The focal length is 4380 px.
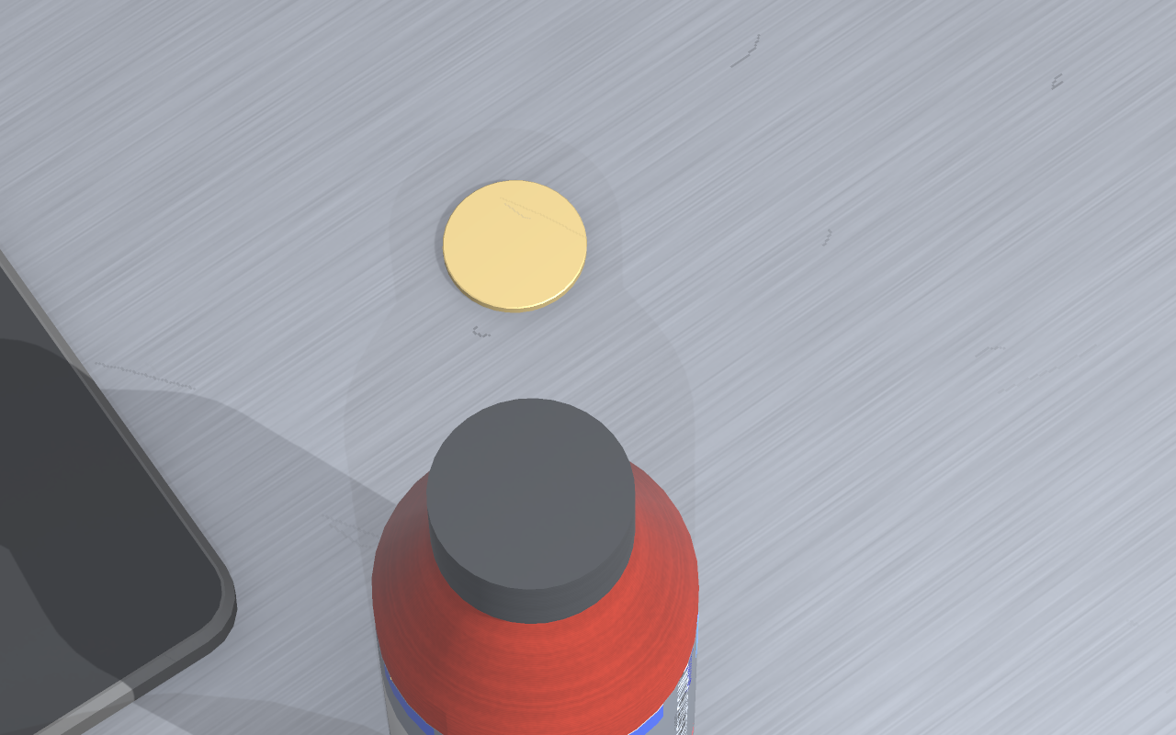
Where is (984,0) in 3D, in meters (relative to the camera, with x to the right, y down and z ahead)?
(0.071, -0.066, 0.789)

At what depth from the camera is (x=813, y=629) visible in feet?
2.417

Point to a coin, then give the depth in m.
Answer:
[514,246], 0.766 m

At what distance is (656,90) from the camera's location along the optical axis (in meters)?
0.781

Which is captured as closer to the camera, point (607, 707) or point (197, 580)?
point (607, 707)

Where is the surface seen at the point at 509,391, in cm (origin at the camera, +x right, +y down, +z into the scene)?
(-1.4, 0.4, 75.6)

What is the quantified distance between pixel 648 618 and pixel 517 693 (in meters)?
0.022

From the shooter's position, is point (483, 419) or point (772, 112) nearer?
point (483, 419)

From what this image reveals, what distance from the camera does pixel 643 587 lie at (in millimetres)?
644

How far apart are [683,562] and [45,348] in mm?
148

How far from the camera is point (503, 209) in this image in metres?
0.769

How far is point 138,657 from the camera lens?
0.727m

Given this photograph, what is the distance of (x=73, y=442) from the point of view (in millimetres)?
743

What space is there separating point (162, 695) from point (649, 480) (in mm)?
113

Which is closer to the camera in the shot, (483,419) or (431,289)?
(483,419)

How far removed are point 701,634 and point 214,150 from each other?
126 millimetres

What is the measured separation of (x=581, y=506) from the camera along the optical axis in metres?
0.627

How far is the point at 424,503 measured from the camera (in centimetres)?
65.1
